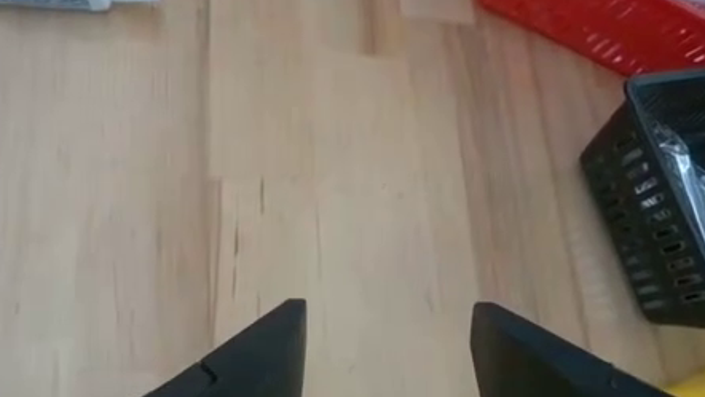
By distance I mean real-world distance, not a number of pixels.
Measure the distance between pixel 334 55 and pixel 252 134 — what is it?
0.058 m

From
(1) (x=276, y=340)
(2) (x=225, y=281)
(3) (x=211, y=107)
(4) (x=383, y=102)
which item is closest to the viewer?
(1) (x=276, y=340)

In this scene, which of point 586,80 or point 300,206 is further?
point 586,80

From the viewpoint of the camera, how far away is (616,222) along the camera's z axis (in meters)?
0.239

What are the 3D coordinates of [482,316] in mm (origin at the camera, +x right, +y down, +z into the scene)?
(26, 23, 101)

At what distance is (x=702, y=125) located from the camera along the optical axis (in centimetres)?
27.8

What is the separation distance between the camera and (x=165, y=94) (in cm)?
21.3

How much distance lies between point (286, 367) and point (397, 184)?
15.6 centimetres

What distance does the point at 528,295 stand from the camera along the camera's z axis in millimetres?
226

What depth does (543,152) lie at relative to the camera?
25.7cm

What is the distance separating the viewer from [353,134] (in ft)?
0.758

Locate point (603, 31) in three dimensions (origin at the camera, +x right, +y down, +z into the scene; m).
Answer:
(0.126, -0.083, 0.264)

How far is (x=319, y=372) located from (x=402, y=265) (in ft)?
0.182

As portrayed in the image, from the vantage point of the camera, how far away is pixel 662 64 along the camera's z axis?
27.2 centimetres

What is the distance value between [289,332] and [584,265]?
195 mm

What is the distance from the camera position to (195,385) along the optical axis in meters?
0.065

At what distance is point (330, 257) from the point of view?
0.207 metres

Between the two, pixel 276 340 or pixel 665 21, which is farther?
pixel 665 21

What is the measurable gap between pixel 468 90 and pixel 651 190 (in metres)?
0.094

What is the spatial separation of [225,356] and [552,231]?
0.659ft

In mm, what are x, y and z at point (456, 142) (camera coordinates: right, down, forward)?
(49, -26, 245)

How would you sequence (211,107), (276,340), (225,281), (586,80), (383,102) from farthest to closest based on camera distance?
(586,80), (383,102), (211,107), (225,281), (276,340)
